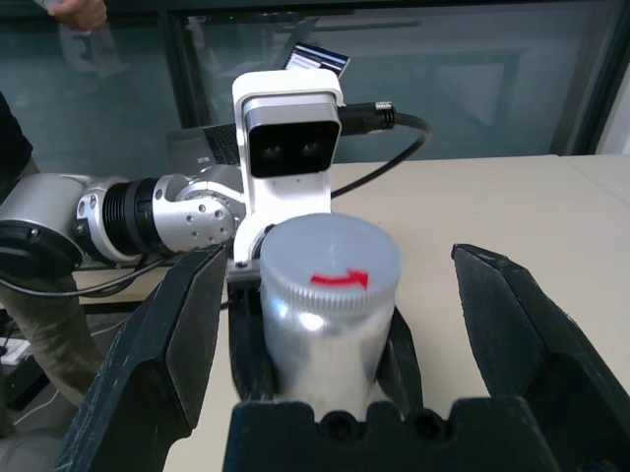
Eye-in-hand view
I'd like the distance from the camera to the spot at (387, 430).
About 5.7 centimeters.

Would you say the spot at (119, 449) lies more than 15 centimeters from where the camera is?
No.

For the log: distance between the spot at (549, 178) and the spot at (502, 202)?
About 14.8 centimeters.

What's the 3D distance the spot at (255, 107) to the spot at (119, 449)?
About 16.6 centimeters.

Quick one: depth of the spot at (502, 202)?
About 61.3 centimeters.

